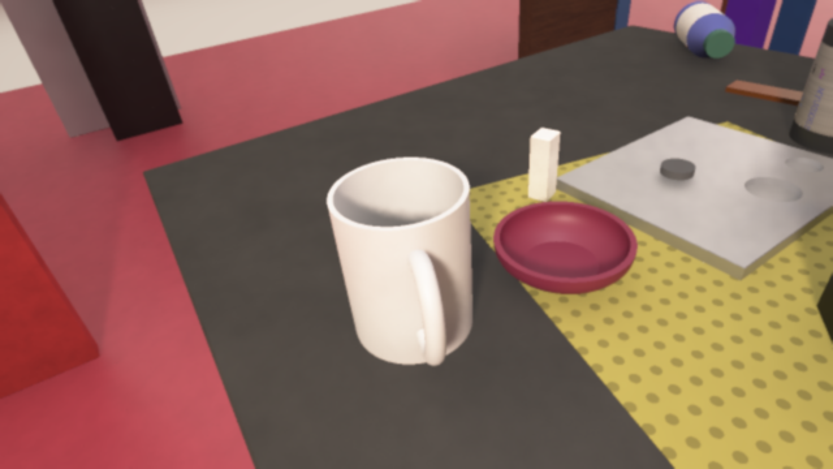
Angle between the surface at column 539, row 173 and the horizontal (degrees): 90
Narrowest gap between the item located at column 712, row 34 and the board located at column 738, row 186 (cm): 18
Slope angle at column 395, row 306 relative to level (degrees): 90
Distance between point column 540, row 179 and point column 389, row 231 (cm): 20
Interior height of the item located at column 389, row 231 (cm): 8
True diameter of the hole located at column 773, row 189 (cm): 4
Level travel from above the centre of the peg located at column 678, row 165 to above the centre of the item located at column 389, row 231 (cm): 25
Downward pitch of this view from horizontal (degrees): 35
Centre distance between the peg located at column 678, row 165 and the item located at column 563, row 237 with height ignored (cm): 15
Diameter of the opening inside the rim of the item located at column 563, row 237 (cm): 8
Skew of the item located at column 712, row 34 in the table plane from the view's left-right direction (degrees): 80
